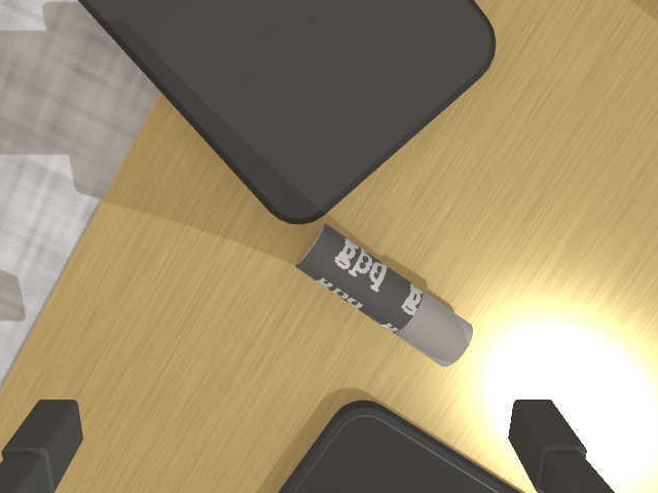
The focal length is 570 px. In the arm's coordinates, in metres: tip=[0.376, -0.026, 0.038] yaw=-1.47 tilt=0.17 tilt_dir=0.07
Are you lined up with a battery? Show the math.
Battery: pixel (385, 296)
Going straight down, the gripper lands at: (296, 362)
Error right in the picture: about 0.024 m
Error up in the picture: about 0.024 m
Picture right, in the arm's axes = (cos(yaw), sin(yaw)) = (cos(-1.47), sin(-1.47)) = (0.101, -0.995)
Picture up, in the arm's axes = (-sin(yaw), cos(yaw)) = (0.995, 0.101)
Move = error right * picture right + error up * picture up = 0.024 * (0.101, -0.995) + 0.024 * (0.995, 0.101) = (0.026, -0.021) m
Target = tip + move = (0.376, -0.026) + (0.026, -0.021) = (0.402, -0.047) m
Length of the move = sqrt(0.026^2 + (-0.021)^2) = 0.033 m
Lined up (within 0.02 m)? 0.033 >= 0.02, so no
